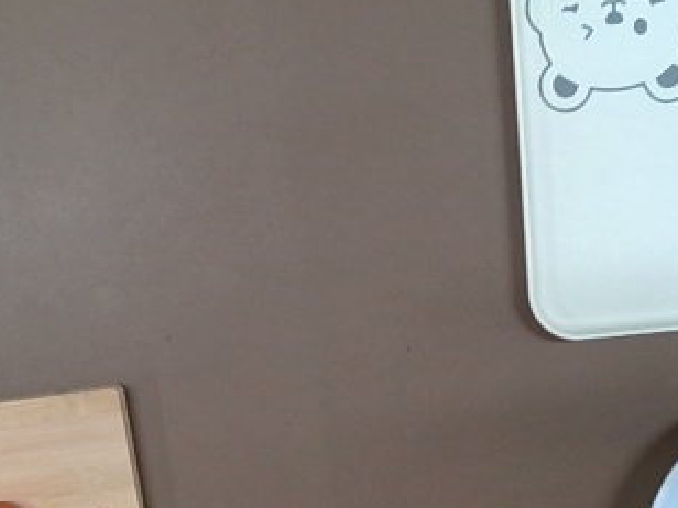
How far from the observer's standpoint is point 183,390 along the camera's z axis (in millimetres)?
594

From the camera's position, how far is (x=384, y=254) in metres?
0.60

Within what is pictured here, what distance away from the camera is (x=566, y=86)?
1.953 feet

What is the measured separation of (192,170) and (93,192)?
70 millimetres

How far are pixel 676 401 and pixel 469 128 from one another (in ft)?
0.79

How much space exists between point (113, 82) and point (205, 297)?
0.16 meters

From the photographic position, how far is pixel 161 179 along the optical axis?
59.1 centimetres

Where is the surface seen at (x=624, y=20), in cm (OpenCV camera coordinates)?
(19.0, -15.4, 59.6)

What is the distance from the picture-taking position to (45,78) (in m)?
0.59

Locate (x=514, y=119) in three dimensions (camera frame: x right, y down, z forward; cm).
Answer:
(11.8, -8.9, 59.7)

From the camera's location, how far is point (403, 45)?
23.39 inches

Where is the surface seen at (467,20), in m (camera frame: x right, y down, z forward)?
(0.085, -0.154, 0.595)

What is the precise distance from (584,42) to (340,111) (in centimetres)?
16.9

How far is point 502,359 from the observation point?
1.968 feet

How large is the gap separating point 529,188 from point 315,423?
22.0 centimetres

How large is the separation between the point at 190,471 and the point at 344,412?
0.389ft

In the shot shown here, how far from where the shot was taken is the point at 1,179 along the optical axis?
588 mm

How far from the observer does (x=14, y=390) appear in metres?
0.59
